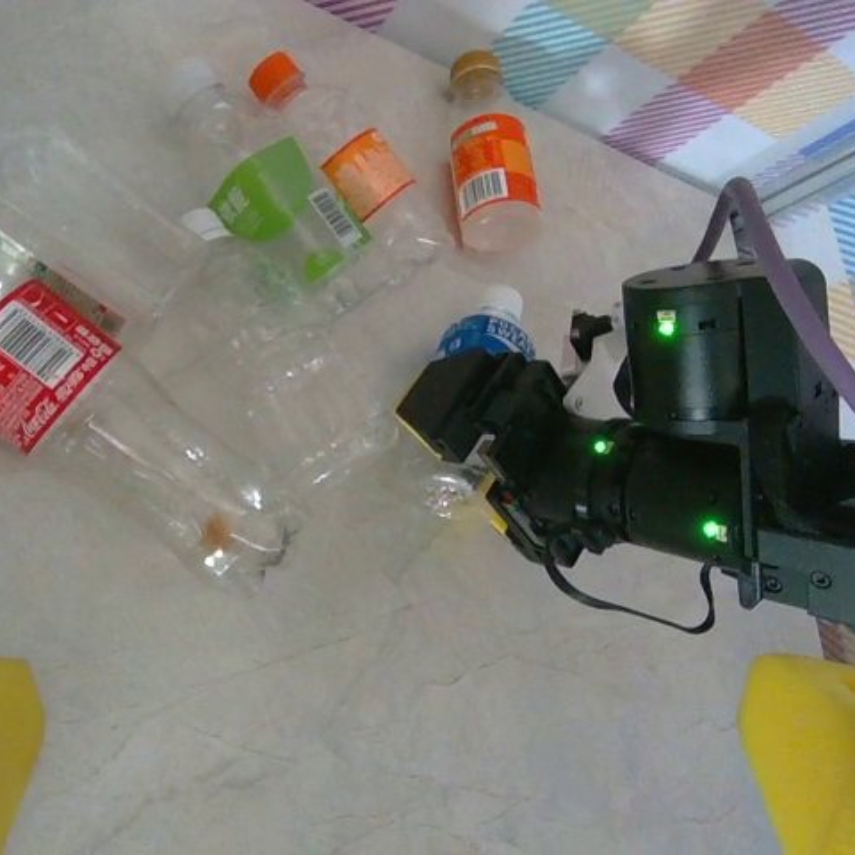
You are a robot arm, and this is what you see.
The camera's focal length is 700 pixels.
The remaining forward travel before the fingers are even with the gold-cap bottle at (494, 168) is 44.2 cm.
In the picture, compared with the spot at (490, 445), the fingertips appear lower.
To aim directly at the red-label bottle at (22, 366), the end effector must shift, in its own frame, down.
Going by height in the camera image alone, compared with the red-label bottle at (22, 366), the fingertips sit lower.
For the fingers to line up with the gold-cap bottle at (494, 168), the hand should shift 7.7 cm to the right.
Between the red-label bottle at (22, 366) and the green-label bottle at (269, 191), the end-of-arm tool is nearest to the red-label bottle.
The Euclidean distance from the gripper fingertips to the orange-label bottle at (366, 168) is 36.9 cm.
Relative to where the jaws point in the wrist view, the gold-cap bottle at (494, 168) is 2.4 cm up.
